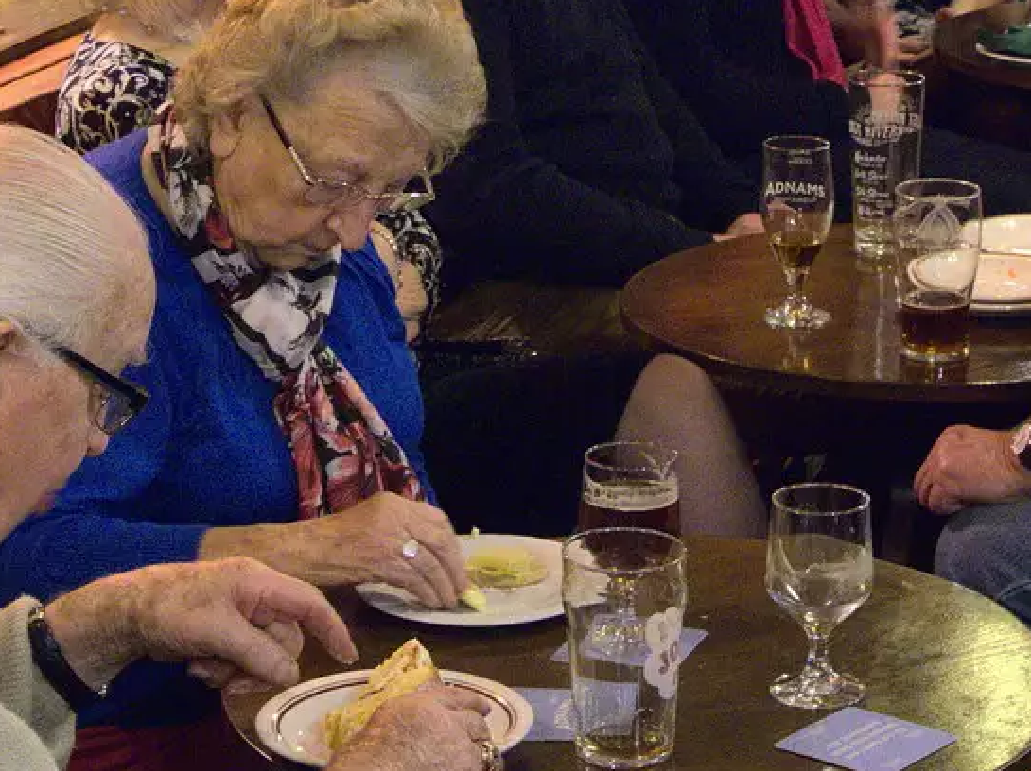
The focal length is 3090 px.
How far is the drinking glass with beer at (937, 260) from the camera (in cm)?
334.6
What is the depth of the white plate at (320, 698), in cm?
239.1
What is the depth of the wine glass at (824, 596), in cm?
247.7
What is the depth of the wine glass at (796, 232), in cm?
348.8
